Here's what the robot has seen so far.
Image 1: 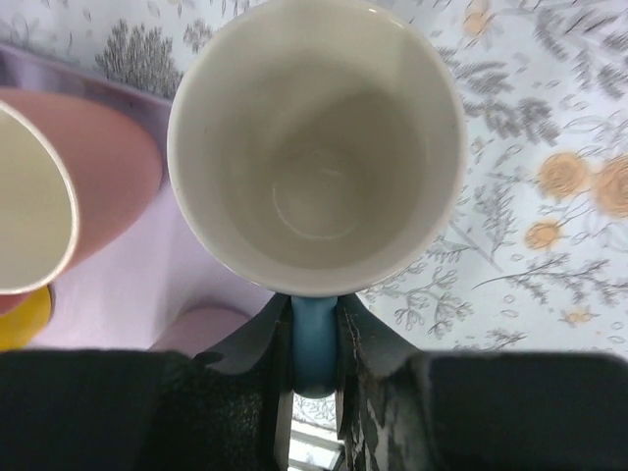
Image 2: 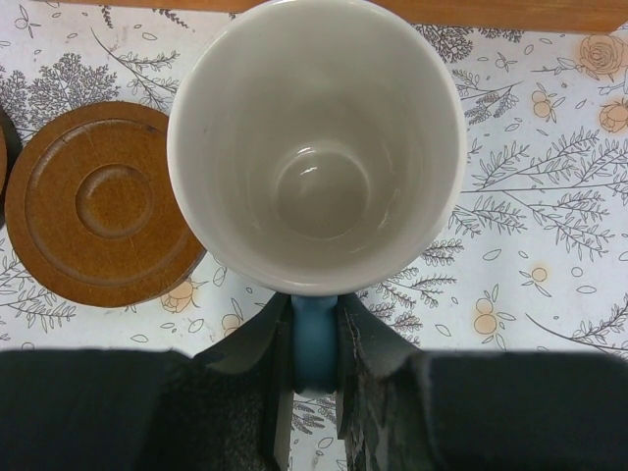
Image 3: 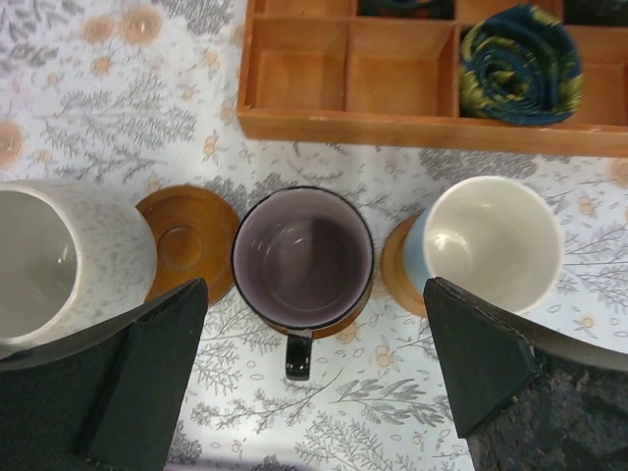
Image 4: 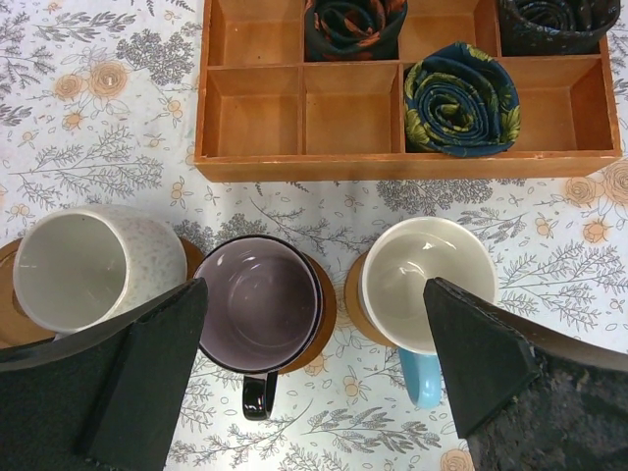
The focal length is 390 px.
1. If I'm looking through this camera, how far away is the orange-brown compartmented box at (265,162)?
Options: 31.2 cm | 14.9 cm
31.2 cm
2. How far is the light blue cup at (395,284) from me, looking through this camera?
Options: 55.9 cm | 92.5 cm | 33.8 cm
33.8 cm
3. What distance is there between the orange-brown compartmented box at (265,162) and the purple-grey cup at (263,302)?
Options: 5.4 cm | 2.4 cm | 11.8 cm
11.8 cm
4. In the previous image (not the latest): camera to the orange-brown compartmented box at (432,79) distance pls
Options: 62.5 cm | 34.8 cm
34.8 cm
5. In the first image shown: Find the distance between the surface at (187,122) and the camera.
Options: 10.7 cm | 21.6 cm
10.7 cm
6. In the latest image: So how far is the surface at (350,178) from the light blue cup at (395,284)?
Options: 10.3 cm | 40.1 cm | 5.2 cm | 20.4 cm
10.3 cm
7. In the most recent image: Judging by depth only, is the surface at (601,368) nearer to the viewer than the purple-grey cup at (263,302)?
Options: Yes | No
Yes
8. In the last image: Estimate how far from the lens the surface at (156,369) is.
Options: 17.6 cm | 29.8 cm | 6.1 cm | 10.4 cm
10.4 cm
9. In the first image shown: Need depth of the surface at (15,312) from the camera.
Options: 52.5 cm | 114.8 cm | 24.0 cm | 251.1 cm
24.0 cm
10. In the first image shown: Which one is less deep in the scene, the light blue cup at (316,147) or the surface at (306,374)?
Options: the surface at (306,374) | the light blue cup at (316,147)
the surface at (306,374)
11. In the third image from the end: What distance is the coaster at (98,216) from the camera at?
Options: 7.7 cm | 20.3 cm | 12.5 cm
20.3 cm
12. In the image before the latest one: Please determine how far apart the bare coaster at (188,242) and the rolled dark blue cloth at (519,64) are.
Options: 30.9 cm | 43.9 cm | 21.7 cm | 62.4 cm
30.9 cm
